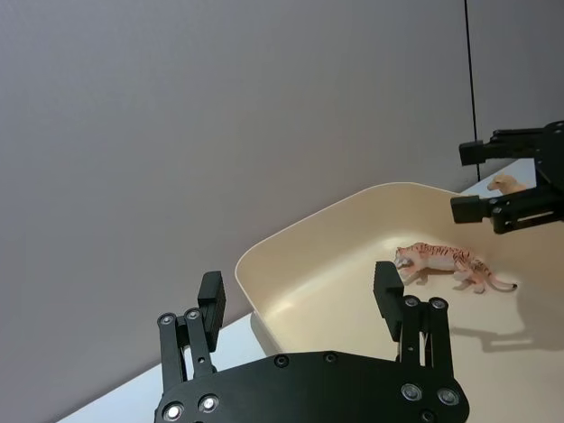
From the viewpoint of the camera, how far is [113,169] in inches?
12.38

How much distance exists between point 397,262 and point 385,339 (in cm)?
10.7

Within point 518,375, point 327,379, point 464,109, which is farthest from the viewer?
point 464,109

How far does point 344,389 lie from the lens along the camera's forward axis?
0.111 metres

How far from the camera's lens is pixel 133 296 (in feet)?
1.155

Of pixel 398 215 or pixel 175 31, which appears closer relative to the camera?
pixel 175 31

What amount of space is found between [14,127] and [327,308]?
33.0 centimetres

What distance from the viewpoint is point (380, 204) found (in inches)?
17.62

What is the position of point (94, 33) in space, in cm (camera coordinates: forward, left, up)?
(28.2, 15.1, 14.3)

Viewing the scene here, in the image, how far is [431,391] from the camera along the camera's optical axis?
108mm

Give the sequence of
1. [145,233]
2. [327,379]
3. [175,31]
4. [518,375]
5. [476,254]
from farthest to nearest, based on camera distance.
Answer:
[476,254] → [145,233] → [175,31] → [518,375] → [327,379]

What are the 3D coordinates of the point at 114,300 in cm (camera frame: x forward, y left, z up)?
(34.4, 16.3, -8.7)

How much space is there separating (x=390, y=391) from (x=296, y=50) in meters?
0.338

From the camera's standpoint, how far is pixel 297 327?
0.373m

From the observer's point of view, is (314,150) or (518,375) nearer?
(518,375)

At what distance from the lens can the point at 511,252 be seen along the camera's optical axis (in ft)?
1.117

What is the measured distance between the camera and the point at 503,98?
0.524 meters

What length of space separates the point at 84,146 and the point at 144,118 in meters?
0.056

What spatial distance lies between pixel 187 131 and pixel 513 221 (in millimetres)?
274

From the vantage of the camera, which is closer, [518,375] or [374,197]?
[518,375]

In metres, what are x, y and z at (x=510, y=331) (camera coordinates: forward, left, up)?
(0.300, -0.194, -0.102)

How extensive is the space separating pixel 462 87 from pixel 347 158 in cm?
20.6

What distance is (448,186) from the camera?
52.5 centimetres
